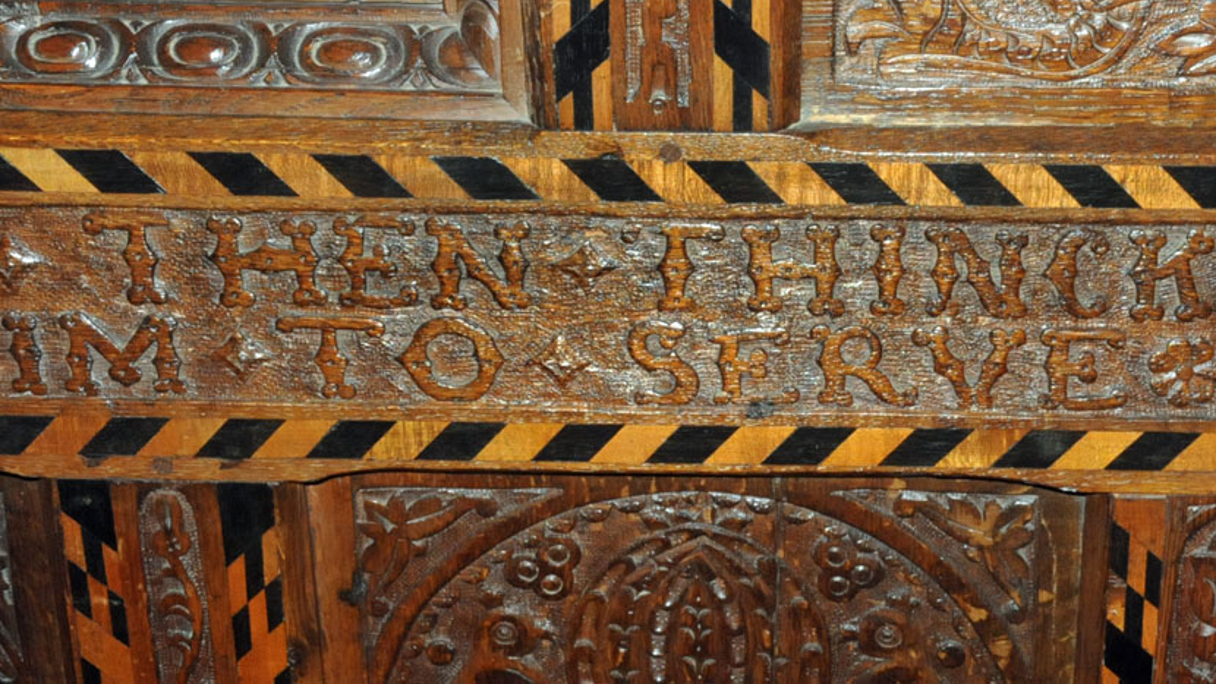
The carved letter located at (122, 355) — real length?
A. 23 millimetres B. 11 millimetres C. 50 millimetres
C.
Along the viewing direction, how far away is the carved letter located at (122, 355)?
A. 326 millimetres B. 162 millimetres C. 1324 millimetres D. 657 millimetres
D.
